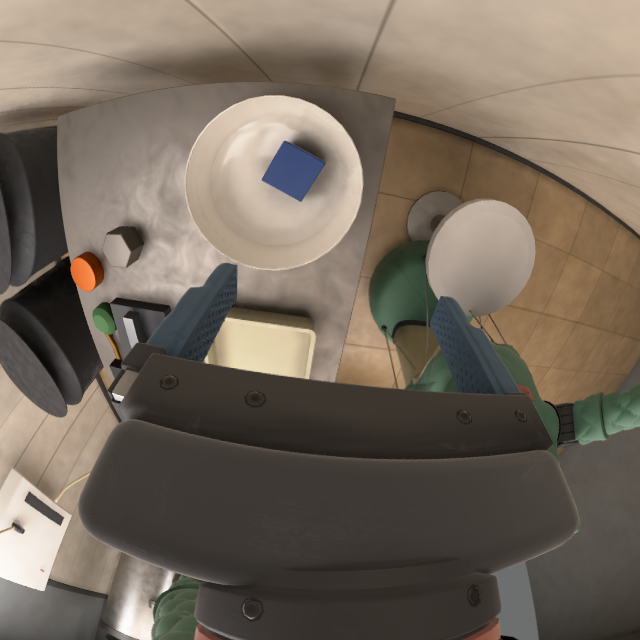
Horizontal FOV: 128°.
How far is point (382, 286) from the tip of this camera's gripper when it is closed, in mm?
1082

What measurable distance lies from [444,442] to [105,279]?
0.729m

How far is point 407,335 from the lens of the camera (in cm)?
116.4

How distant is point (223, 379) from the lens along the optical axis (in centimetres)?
6.2

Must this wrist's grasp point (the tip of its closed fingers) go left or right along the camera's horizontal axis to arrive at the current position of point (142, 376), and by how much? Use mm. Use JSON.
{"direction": "left", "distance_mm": 53}

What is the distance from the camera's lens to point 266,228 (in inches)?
18.49

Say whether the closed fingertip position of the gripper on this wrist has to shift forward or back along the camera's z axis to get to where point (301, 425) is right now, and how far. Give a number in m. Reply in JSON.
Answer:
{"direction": "back", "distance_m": 0.096}

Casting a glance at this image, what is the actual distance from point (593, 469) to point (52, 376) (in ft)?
14.955

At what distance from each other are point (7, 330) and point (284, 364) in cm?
101.6

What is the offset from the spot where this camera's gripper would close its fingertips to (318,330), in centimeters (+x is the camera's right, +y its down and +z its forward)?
(-1.4, 3.5, 43.5)

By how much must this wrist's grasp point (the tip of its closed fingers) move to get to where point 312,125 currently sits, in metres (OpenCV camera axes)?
(-0.022, -0.275, 0.204)

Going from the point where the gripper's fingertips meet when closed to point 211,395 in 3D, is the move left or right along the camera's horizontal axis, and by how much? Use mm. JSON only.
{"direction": "left", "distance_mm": 34}

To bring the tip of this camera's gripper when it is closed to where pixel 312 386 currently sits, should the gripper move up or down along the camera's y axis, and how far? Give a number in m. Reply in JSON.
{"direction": "down", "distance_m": 0.029}

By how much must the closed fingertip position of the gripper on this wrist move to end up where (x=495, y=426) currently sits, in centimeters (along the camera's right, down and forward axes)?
(3.4, 4.1, -9.2)

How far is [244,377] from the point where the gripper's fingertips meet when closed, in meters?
0.096

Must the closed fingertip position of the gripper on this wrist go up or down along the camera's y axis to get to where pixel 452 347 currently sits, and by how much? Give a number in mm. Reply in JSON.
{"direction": "down", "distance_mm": 27}

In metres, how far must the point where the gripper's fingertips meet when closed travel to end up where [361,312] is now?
1.356

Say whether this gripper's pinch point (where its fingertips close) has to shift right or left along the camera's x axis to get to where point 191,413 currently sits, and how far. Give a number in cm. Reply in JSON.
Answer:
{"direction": "left", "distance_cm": 3.7}

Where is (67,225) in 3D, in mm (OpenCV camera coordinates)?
(-593, -222, 459)

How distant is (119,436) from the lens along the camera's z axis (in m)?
0.043
